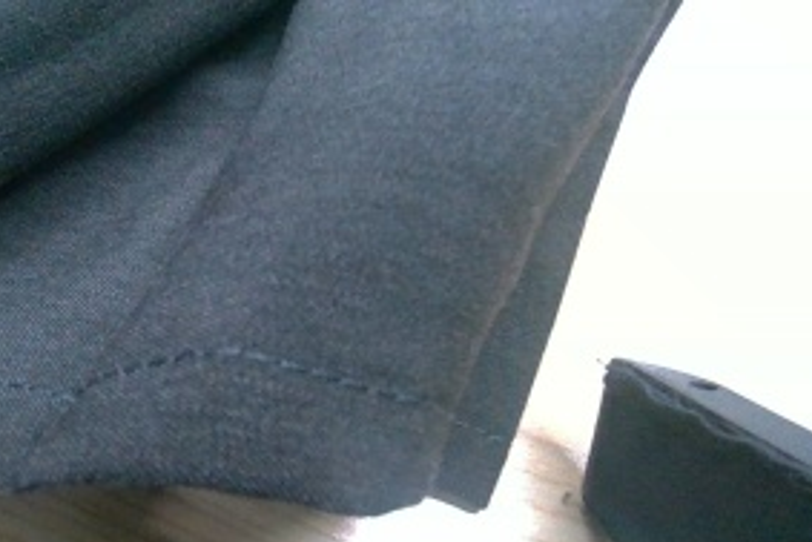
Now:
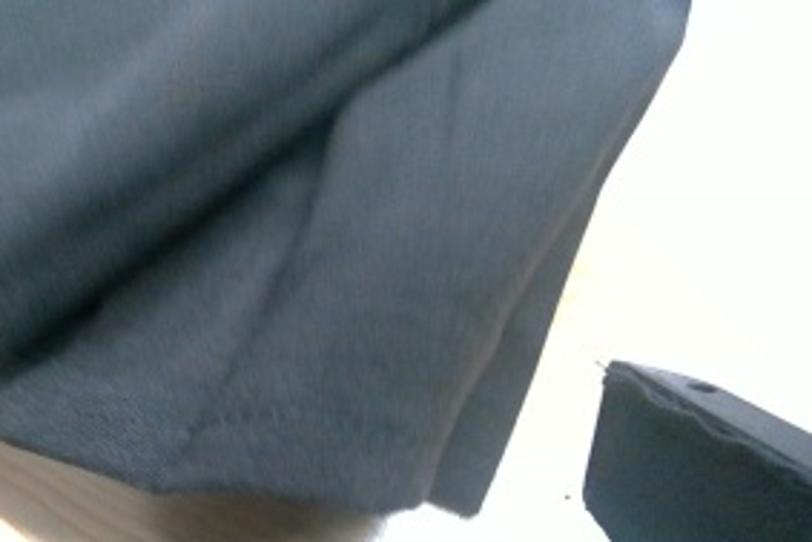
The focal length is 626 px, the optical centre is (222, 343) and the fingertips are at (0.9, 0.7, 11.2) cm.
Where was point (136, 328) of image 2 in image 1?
[20, 256]
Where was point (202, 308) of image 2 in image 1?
[111, 228]
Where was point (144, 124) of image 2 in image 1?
out of view
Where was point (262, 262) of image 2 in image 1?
[196, 169]
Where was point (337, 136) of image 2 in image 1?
[300, 14]
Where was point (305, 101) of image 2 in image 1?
out of view
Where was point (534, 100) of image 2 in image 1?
out of view
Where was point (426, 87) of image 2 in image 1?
out of view
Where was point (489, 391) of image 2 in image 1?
[497, 348]
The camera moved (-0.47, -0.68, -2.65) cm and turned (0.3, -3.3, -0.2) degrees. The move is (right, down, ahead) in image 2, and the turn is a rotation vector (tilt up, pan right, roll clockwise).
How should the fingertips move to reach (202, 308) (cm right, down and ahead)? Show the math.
In image 1: (111, 228)
Lens distortion: small
Without the rotation = (111, 228) rotated by (-0.3, 3.3, 0.2) degrees = (148, 232)
Disparity in y = 232 − 308 = -76 px
Pixels from centre = 232 − 343 = -111 px
Depth = (focal length × move down − pixels from centre × move ahead) ÷ disparity = (626 × (-0.68) − (-111) × (-2.65)) ÷ (-76) = (-425.68 − 294.15) ÷ (-76) = -719.83 ÷ (-76) = 9.5 cm
Right of the camera = (x − centre x) × depth ÷ focal length = (202 − 222) × 9.5 ÷ 626 = -0.3 cm
Down from the camera = (y − centre y) × depth ÷ focal length = (308 − 343) × 9.5 ÷ 626 = -0.5 cm
Offset = (right, down, depth) − fingertips = (-0.3, -0.5, 9.5) − (0.9, 0.7, 11.2) = (-1.2, -1.2, -1.7) cm
Is that point where the fingertips would close? maybe
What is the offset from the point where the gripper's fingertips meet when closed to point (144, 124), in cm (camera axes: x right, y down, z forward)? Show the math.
In image 1: out of view, so can't triangulate
Depth ≈ 11.8 cm
Right of the camera = (x − centre x) × depth ÷ focal length = (144 − 222) × 11.8 ÷ 626 = -1.5 cm
Down from the camera = (y − centre y) × depth ÷ focal length = (124 − 343) × 11.8 ÷ 626 = -4.1 cm
Offset = (right, down, depth) − fingertips = (-1.5, -4.1, 11.8) − (0.9, 0.7, 11.2) = (-2.4, -4.8, 0.6) cm
Is that point where the fingertips would close? no
